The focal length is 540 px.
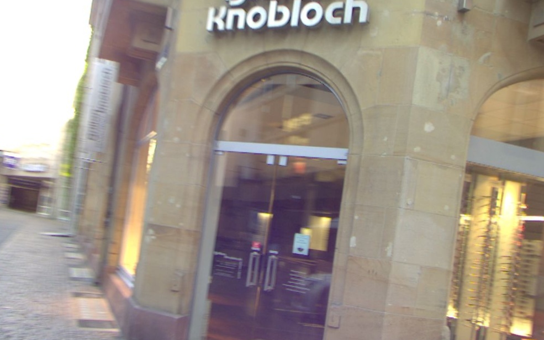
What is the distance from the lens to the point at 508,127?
28.0 feet

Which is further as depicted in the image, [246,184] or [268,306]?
[246,184]

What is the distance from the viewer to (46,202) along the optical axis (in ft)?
155

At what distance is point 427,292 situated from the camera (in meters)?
4.92

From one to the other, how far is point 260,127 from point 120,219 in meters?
2.89

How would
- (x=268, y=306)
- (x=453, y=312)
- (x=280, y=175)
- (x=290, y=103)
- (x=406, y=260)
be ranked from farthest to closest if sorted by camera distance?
(x=280, y=175) > (x=268, y=306) > (x=290, y=103) > (x=453, y=312) > (x=406, y=260)

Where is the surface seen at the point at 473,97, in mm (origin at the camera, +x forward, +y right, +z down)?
(5212, 1794, -616)

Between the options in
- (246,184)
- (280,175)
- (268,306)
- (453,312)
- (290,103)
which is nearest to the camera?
(453,312)

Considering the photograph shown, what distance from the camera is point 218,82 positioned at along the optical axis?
226 inches

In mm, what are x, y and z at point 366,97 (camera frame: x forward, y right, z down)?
(5125, 839, -617)

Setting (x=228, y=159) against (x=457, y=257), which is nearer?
(x=457, y=257)

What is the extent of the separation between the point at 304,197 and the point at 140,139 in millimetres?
15225

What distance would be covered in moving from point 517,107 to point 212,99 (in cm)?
410

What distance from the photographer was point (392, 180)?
4.92 metres

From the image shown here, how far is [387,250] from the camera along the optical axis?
15.9ft

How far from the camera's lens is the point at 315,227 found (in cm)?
1875

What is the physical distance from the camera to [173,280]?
562 cm

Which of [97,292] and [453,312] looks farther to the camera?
[97,292]

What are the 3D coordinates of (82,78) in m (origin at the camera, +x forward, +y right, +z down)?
(34.20, -12.11, -5.63)

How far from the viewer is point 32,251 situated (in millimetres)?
14012

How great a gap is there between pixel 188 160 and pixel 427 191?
2390mm

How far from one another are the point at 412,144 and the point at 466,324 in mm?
2066

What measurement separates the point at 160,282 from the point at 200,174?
119 centimetres
